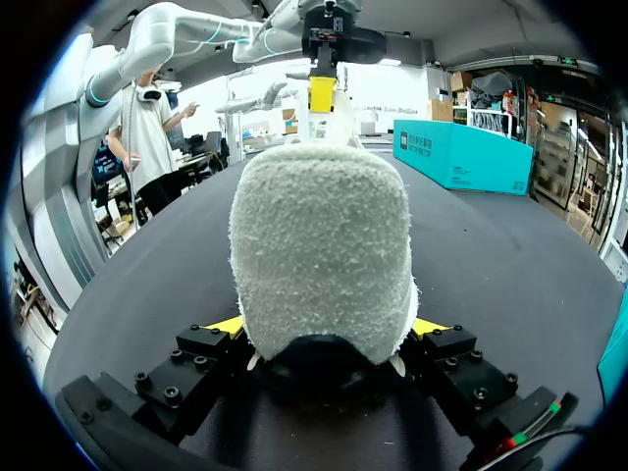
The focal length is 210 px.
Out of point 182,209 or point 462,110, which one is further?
point 462,110

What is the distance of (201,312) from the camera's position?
143 mm

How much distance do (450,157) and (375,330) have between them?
0.397m

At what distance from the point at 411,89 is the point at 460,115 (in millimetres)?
1222

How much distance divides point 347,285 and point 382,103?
4.575 m

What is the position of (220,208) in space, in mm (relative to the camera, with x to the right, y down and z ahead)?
(-197, -61, 339)

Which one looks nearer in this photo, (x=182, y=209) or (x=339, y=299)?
(x=339, y=299)

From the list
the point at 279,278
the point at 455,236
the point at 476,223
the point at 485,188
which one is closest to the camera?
the point at 279,278

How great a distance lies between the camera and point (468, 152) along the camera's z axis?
0.316 metres

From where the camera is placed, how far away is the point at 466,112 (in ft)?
9.254

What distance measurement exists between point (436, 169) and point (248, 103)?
1.765 metres

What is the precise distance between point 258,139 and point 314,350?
454.7 centimetres

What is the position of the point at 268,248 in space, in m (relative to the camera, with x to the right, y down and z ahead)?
(-0.018, 0.002, 0.060)

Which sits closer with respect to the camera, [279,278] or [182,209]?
[279,278]

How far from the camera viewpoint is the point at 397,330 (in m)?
0.070

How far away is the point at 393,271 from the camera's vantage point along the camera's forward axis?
0.064 m

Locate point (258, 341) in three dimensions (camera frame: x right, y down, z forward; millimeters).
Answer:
(-27, 38, 69)

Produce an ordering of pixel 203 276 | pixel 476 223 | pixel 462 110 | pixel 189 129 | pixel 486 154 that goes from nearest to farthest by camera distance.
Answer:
pixel 203 276
pixel 476 223
pixel 486 154
pixel 462 110
pixel 189 129

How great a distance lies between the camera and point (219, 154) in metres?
2.050

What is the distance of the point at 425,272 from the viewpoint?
0.173 m

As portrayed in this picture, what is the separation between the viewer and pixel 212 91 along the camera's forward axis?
290.8 centimetres

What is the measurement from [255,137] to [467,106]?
432.3 centimetres

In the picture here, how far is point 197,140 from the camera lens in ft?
10.560
